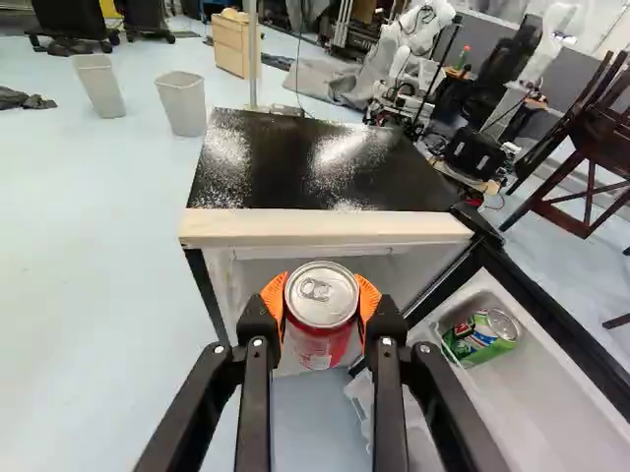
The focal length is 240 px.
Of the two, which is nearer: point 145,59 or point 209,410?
point 209,410

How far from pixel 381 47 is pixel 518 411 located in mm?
3050

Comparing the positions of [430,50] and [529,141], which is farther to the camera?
[529,141]

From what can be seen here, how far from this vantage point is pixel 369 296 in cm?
15.9

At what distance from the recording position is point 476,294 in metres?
0.38

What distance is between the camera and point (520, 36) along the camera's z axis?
1.65m

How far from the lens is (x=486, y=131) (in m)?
1.59

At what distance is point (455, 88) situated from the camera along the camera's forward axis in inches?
87.41

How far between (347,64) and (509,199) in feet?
11.86

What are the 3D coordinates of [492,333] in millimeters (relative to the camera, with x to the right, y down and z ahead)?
(244, 129, 338)

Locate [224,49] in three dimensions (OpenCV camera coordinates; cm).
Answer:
(-122.7, -241.3, 285.6)

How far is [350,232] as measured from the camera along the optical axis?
33.0 centimetres

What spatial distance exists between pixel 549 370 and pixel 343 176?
1.414 ft

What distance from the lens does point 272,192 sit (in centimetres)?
35.5

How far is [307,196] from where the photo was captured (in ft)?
1.20

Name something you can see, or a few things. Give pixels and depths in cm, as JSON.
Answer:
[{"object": "red can", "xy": [317, 345], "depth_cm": 15.4}, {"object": "fridge", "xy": [295, 170], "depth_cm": 40.5}]

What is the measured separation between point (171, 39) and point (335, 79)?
271.3 centimetres

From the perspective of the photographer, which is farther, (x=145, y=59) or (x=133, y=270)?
(x=145, y=59)
